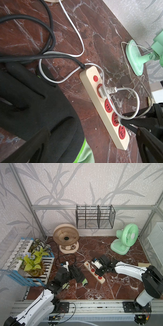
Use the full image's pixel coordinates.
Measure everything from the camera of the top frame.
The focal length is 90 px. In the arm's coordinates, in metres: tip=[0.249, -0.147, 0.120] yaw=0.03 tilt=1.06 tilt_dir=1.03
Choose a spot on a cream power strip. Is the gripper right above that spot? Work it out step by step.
Cream power strip: at (89, 74)
Going straight down, the gripper lands at: (53, 126)
Error right in the image ≈ 0.067 m
Error up in the image ≈ 0.108 m
Image right, in the arm's axes = (cos(yaw), sin(yaw)) = (cos(0.03), sin(0.03)) = (1.000, 0.030)
Image up, in the arm's axes = (-sin(yaw), cos(yaw)) = (-0.030, 1.000)
Move = error right × image right + error up × image up = 0.067 × (1.000, 0.030) + 0.108 × (-0.030, 1.000) = (0.064, 0.110) m
Goal = tip + move = (0.249, -0.147) + (0.064, 0.110) = (0.313, -0.037) m
Length of the move = √(0.064² + 0.110²) = 0.127 m
Lined up (within 0.02 m)? 0.127 ≥ 0.02, so no
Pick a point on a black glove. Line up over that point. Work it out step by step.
Black glove: at (19, 98)
Going straight down, the gripper lands at: (53, 126)
Error right in the image ≈ -0.058 m
Error up in the image ≈ 0.038 m
Image right, in the arm's axes = (cos(yaw), sin(yaw)) = (cos(0.03), sin(0.03)) = (1.000, 0.030)
Image up, in the arm's axes = (-sin(yaw), cos(yaw)) = (-0.030, 1.000)
Move = error right × image right + error up × image up = -0.058 × (1.000, 0.030) + 0.038 × (-0.030, 1.000) = (-0.059, 0.036) m
Goal = tip + move = (0.249, -0.147) + (-0.059, 0.036) = (0.190, -0.111) m
Length of the move = √((-0.059)² + 0.036²) = 0.069 m
Already lined up (within 0.02 m)? 0.069 ≥ 0.02, so no
